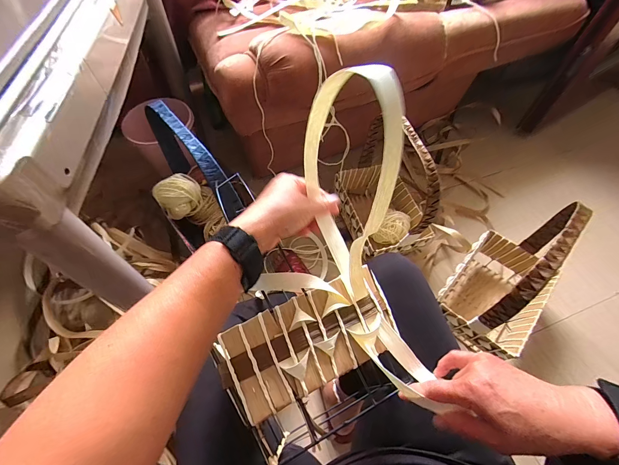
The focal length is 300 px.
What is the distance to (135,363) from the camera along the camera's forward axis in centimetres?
19.3

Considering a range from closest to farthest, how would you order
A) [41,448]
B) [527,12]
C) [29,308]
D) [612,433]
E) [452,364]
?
[41,448] → [612,433] → [452,364] → [29,308] → [527,12]

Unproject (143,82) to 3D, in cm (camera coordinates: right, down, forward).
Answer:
(-68.2, -61.6, 121.4)

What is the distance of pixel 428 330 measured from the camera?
0.519 metres

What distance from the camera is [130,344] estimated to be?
19.8 centimetres

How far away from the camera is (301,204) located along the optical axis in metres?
0.319

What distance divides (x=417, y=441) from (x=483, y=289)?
78.6 cm

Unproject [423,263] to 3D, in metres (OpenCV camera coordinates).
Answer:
(0.425, 0.117, 1.102)

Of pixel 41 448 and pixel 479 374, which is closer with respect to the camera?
pixel 41 448

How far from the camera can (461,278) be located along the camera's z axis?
105.6 cm

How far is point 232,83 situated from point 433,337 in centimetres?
82.0

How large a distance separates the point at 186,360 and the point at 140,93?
1.361 m

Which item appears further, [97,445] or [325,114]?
[325,114]

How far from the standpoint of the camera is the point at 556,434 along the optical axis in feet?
0.797

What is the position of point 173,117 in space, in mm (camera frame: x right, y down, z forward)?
(-348, -295, 754)

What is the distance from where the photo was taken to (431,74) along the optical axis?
101.6 centimetres

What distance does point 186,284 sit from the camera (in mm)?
235

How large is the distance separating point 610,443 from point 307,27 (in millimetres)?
970

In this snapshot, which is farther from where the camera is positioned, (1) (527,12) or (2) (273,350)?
(1) (527,12)

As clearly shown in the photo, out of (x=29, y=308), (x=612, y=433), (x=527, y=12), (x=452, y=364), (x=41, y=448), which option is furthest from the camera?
(x=527, y=12)

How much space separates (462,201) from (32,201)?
1.347 m

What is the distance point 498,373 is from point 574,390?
6.5cm

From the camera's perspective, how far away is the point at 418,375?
35.0 cm
